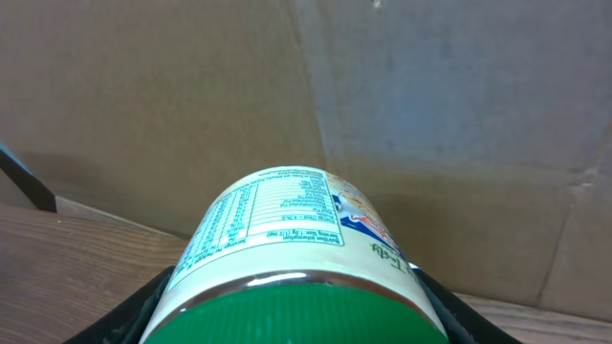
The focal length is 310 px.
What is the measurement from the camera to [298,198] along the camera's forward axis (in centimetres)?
8.5

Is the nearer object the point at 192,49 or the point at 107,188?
the point at 192,49

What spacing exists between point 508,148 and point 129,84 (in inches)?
10.55

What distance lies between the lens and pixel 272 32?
0.174m

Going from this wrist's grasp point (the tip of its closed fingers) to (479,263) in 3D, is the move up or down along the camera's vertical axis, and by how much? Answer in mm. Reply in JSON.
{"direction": "down", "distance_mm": 31}

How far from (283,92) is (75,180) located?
36.9cm

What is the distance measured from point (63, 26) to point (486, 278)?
371mm

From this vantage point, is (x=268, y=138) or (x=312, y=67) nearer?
(x=312, y=67)

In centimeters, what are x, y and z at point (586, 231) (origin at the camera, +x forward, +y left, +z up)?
(17.6, -16.2, -3.5)

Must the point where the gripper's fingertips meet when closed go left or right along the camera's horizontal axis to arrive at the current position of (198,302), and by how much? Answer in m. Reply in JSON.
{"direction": "left", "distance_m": 0.020}

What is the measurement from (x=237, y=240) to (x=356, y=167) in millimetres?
149

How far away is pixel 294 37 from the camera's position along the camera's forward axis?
0.170 m

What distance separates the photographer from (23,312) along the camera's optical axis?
1.108 ft

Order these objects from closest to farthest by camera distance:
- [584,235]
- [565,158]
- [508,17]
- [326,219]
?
[326,219]
[508,17]
[565,158]
[584,235]

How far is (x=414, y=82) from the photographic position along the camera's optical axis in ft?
0.528

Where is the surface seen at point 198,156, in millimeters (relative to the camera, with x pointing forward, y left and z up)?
(270, 91, 13)

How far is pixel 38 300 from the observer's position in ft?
1.139

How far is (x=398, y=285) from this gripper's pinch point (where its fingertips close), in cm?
3.7

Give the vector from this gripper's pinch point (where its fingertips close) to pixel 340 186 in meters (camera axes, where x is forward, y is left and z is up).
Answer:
(0.004, -0.012, 0.030)

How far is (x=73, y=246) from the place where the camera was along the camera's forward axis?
415 millimetres

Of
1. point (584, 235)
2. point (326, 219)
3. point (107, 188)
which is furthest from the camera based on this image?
point (107, 188)

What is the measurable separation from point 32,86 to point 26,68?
0.023 meters

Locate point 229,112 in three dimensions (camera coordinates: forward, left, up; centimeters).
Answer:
(22.4, 5.3, 4.2)

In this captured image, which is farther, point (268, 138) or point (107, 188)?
point (107, 188)

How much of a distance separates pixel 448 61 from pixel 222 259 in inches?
5.48

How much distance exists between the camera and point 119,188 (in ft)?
1.224

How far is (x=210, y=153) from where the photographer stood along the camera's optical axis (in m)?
0.261
